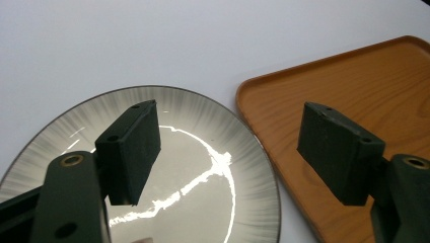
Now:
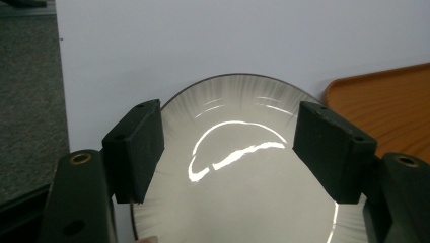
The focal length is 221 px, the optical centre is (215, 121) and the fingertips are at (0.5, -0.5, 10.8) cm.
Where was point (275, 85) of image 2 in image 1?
[172, 93]
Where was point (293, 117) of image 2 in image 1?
[200, 120]
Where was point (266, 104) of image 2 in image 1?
[170, 111]
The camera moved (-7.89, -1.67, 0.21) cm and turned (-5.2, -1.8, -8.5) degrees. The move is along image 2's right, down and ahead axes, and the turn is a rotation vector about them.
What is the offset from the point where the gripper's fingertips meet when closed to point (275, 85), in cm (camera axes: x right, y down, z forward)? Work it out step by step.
In image 1: (172, 93)
Lens distortion: small
Corrected for the turn = (172, 93) rotated by (5.2, 1.8, 8.5) degrees = (185, 67)
Disparity in x = 185 - 275 = -90 px
Pixels from centre = 185 - 215 = -30 px
Depth = (focal length * move right - pixels from centre * move ahead) / disparity = (221 * (-7.89) - (-30) * 0.21) / (-90) = (-1743.69 - (-6.3)) / (-90) = -1737.39 / (-90) = 19.3 cm
Right of the camera = (x - centre x) * depth / focal length = (275 - 215) * 19.3 / 221 = 5.2 cm
Down from the camera = (y - centre y) * depth / focal length = (85 - 121) * 19.3 / 221 = -3.1 cm
Offset = (right, down, depth) - fingertips = (5.2, -3.1, 19.3) - (0.5, -0.5, 10.8) = (4.7, -2.6, 8.5) cm
Between the fingers? no
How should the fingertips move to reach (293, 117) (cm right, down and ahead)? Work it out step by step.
In image 1: (200, 120)
Lens distortion: small
Corrected for the turn = (200, 120) rotated by (5.2, 1.8, 8.5) degrees = (209, 98)
Disparity in x = 209 - 293 = -84 px
Pixels from centre = 209 - 215 = -6 px
Depth = (focal length * move right - pixels from centre * move ahead) / disparity = (221 * (-7.89) - (-6) * 0.21) / (-84) = (-1743.69 - (-1.26)) / (-84) = -1742.43 / (-84) = 20.7 cm
Right of the camera = (x - centre x) * depth / focal length = (293 - 215) * 20.7 / 221 = 7.3 cm
Down from the camera = (y - centre y) * depth / focal length = (117 - 121) * 20.7 / 221 = -0.4 cm
Offset = (right, down, depth) - fingertips = (7.3, -0.4, 20.7) - (0.5, -0.5, 10.8) = (6.8, 0.1, 9.9) cm
Between the fingers? no
